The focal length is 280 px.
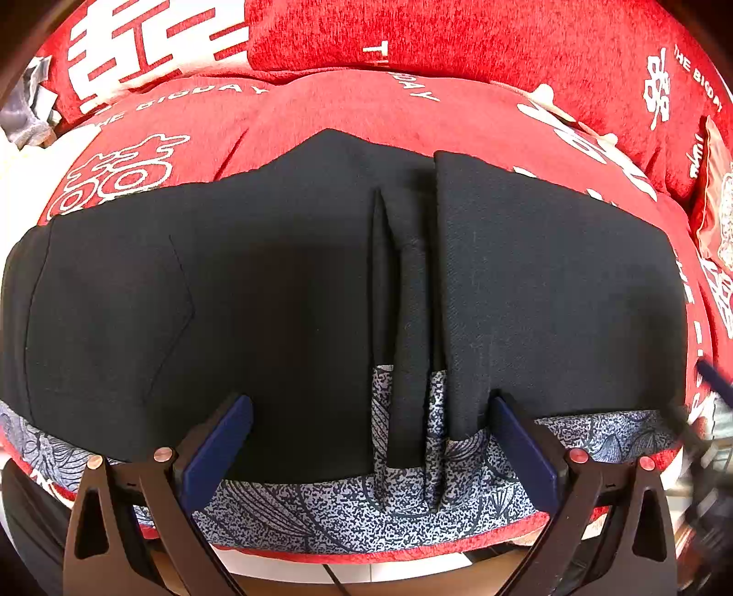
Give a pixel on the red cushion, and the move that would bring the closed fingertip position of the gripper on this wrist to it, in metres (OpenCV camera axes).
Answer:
(366, 106), offset (-0.003, -0.227, 0.084)

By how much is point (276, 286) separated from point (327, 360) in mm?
38

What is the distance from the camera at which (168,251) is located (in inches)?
4.58

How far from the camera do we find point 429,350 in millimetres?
102

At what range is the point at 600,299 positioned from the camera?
0.380 ft

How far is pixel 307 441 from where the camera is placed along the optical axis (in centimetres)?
9.9

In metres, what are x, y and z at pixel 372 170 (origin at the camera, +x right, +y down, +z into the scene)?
(0.001, -0.070, 0.129)

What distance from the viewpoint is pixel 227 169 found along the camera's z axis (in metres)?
0.184

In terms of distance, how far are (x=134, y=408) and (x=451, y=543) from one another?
15.9 cm

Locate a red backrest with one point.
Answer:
(458, 41)

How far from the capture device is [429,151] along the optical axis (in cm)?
18.3

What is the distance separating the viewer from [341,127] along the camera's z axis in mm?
193

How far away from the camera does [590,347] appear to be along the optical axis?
10.8 centimetres

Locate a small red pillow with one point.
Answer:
(719, 206)

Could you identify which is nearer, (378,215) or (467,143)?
(378,215)

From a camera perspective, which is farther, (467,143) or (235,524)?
(467,143)

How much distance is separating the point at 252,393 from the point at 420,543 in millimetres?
96

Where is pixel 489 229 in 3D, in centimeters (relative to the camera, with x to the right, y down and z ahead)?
(5.3, -3.6, 11.3)

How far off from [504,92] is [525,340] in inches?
15.48
